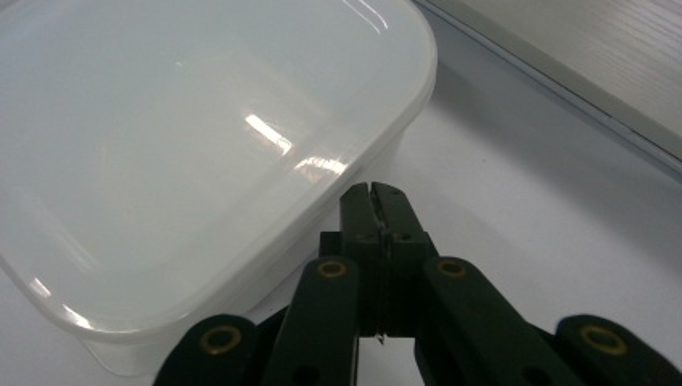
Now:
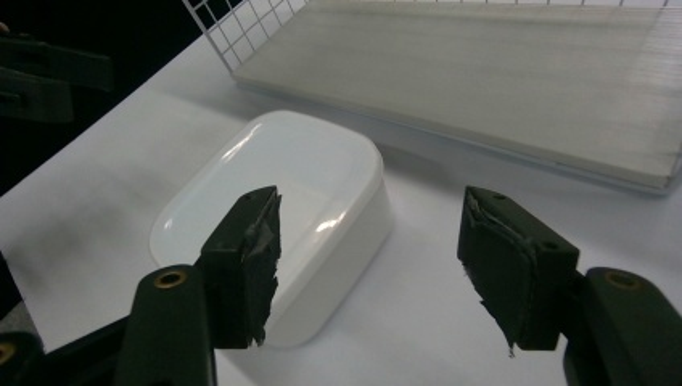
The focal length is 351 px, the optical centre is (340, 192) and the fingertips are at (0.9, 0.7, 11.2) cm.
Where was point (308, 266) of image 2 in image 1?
[274, 242]
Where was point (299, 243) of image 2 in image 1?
[264, 186]
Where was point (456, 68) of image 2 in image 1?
out of view
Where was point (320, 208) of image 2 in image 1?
[311, 129]
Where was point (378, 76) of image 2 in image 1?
out of view
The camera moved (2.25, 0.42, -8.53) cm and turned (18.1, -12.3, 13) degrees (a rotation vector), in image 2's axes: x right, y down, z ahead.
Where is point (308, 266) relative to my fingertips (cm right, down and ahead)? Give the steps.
In image 1: (274, 242)
Lens distortion: small
With the camera's turn undone = (274, 242) rotated by (-18.1, 12.3, -13) degrees = (375, 369)
Parallax in y = 369 - 266 = 103 px
Pixels from centre = 369 - 192 = 177 px
Depth = (focal length * move down - pixels from centre * move ahead) / parallax = (351 * 0.42 - 177 * (-8.53)) / 103 = (147.42 - (-1509.81)) / 103 = 1657.23 / 103 = 16.1 cm
Right of the camera = (x - centre x) * depth / focal length = (308 - 340) * 16.1 / 351 = -1.5 cm
Down from the camera = (y - centre y) * depth / focal length = (266 - 192) * 16.1 / 351 = 3.4 cm
From the fingertips = (right, down, depth) - fingertips = (-1.5, 3.4, 16.1) - (0.9, 0.7, 11.2) = (-2.4, 2.7, 4.9) cm
Between the fingers? no
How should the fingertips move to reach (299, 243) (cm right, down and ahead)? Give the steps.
In image 1: (264, 186)
Lens distortion: small
With the camera's turn undone = (264, 186) rotated by (-18.1, 12.3, -13) degrees = (352, 308)
Parallax in y = 308 - 243 = 65 px
Pixels from centre = 308 - 192 = 116 px
Depth = (focal length * move down - pixels from centre * move ahead) / parallax = (351 * 0.42 - 116 * (-8.53)) / 65 = (147.42 - (-989.48)) / 65 = 1136.9 / 65 = 17.5 cm
Right of the camera = (x - centre x) * depth / focal length = (299 - 340) * 17.5 / 351 = -2.0 cm
Down from the camera = (y - centre y) * depth / focal length = (243 - 192) * 17.5 / 351 = 2.5 cm
From the fingertips = (right, down, depth) - fingertips = (-2.0, 2.5, 17.5) - (0.9, 0.7, 11.2) = (-2.9, 1.8, 6.3) cm
Between the fingers? no
